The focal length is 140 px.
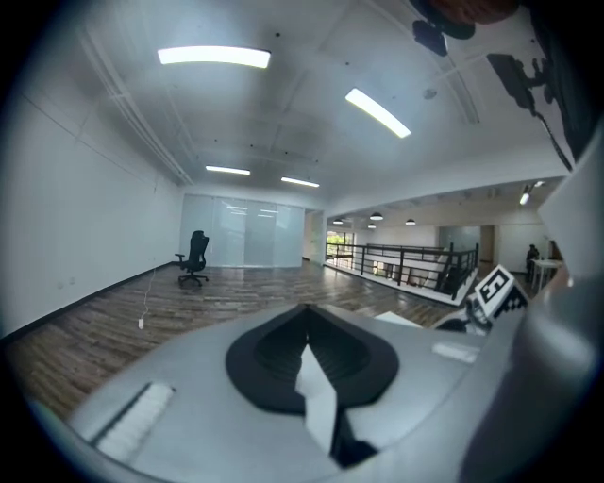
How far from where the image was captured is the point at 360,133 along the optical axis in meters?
2.684

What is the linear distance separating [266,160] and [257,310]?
4.073 meters

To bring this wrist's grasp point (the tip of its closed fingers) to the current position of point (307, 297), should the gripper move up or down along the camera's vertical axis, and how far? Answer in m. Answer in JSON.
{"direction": "down", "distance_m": 1.043}

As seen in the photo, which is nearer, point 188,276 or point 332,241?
point 188,276

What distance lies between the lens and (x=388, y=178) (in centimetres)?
324.9

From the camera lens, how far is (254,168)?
4.421 metres

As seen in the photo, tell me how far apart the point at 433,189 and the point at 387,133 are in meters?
1.541

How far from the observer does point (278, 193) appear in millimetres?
4779

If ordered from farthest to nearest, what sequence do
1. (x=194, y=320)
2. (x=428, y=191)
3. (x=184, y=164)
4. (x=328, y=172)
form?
(x=328, y=172) > (x=184, y=164) > (x=428, y=191) > (x=194, y=320)

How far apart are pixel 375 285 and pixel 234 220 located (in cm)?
438.8

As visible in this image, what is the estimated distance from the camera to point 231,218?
13.800 feet

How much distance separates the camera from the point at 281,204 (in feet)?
15.800

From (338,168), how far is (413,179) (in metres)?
2.395

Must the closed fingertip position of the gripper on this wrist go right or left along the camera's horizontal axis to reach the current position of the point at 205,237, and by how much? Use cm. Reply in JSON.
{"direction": "left", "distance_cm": 195.7}

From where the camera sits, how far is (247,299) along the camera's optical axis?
218.1cm

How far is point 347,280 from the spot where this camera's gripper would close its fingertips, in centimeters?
383.3

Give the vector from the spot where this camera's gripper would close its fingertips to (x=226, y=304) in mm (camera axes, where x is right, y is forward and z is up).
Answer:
(-1172, 1804, -979)

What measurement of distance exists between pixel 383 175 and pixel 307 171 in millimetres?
2442

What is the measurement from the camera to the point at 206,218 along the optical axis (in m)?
3.911

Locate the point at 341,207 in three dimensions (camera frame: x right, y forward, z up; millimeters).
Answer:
(1326, 4784, 1019)

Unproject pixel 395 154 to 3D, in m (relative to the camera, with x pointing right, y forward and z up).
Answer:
(2.373, 2.977, 2.101)

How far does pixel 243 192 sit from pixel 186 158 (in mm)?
2086

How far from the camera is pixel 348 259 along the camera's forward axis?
192.01 inches

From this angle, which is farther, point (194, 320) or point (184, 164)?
point (184, 164)

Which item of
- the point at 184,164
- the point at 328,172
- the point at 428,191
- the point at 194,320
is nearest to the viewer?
the point at 194,320

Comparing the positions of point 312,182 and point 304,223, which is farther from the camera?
point 304,223

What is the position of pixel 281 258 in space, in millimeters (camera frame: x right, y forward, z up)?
(-707, 4788, -759)
